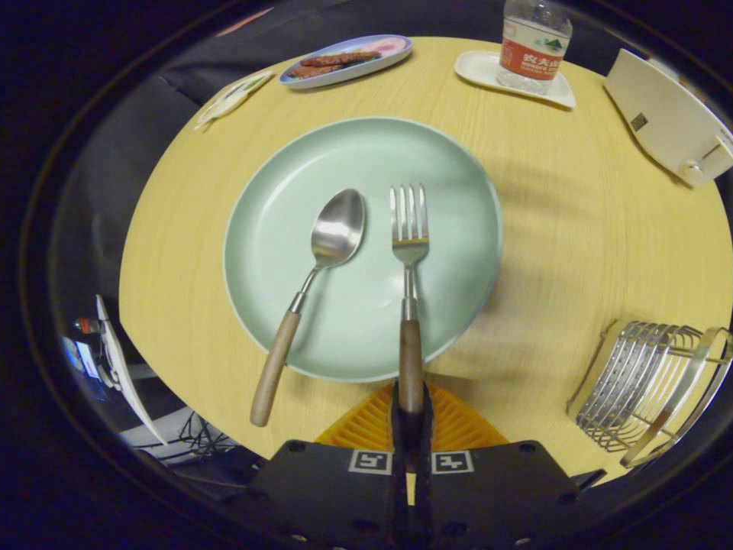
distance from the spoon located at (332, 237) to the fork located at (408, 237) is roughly 52 millimeters
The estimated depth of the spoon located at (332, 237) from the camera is 166 millimeters.
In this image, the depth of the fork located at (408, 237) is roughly 154 millimeters.
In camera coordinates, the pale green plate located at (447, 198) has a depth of 148 millimeters.
